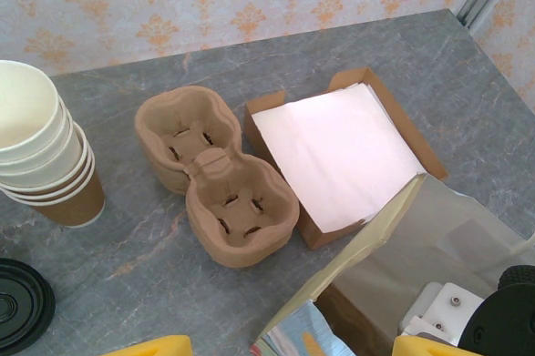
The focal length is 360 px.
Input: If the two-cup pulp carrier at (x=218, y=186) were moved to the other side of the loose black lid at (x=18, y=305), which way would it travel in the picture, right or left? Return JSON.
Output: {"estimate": "left"}
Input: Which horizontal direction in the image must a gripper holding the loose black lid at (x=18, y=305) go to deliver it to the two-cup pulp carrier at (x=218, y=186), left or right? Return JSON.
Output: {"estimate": "right"}
